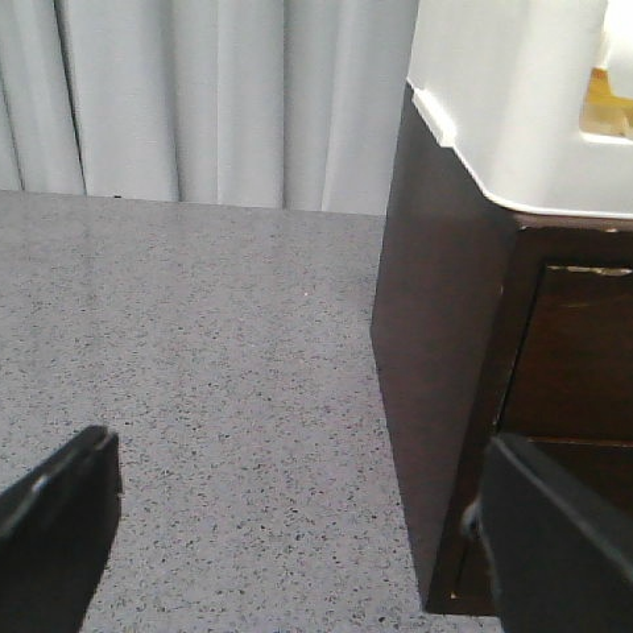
How far do I shift left or right to line up with the drawer @ 613,351? Use millimeters. A rough figure will do.
Answer:
right: 119 mm
For pointing straight at the white plastic bin @ 529,107, is the needed shift up or down in the camera frame?
Answer:
up
Please say if the white plastic bin @ 529,107 is on the left or right of the tool.
Answer:
right
What advance is still needed to bring the fingertips level with the white plastic bin @ 529,107? Use millimeters. A rough figure will do.
Answer:
128 mm
